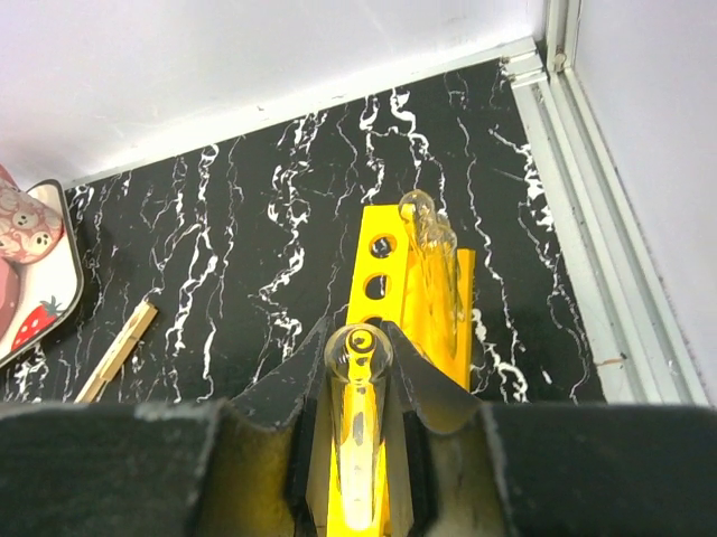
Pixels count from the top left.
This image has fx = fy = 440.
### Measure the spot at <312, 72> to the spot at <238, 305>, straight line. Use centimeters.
29.5 cm

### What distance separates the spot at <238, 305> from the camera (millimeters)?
456 mm

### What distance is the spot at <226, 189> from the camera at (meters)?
0.535 m

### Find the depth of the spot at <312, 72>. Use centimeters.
52.9 cm

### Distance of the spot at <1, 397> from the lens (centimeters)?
50.8 cm

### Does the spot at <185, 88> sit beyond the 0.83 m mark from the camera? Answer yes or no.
no

